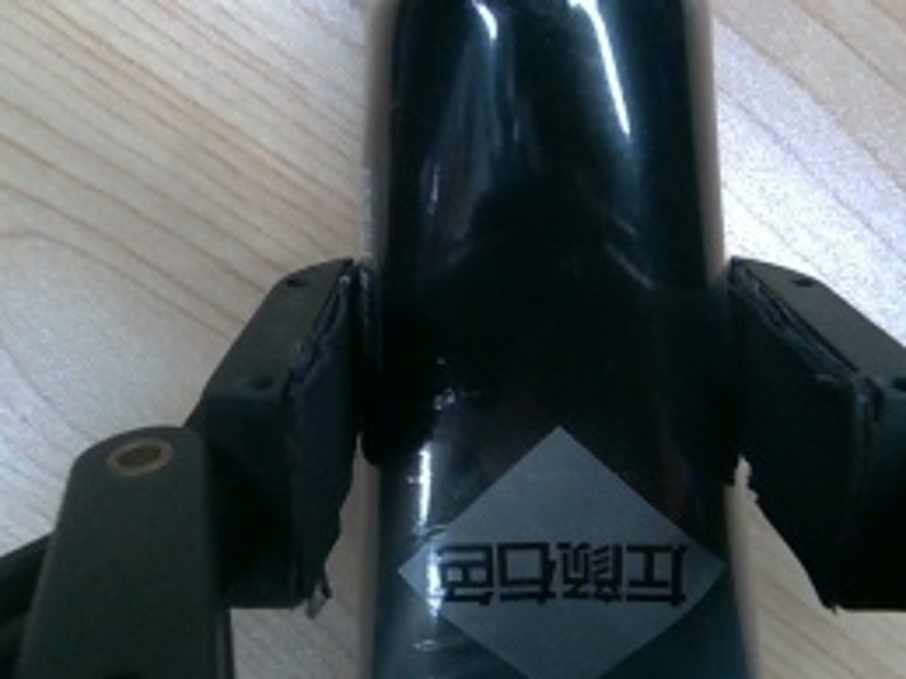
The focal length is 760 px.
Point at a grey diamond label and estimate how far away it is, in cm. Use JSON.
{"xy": [561, 572], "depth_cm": 7.8}
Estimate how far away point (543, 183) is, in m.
0.08
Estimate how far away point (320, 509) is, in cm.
7.6
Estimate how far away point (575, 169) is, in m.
0.08
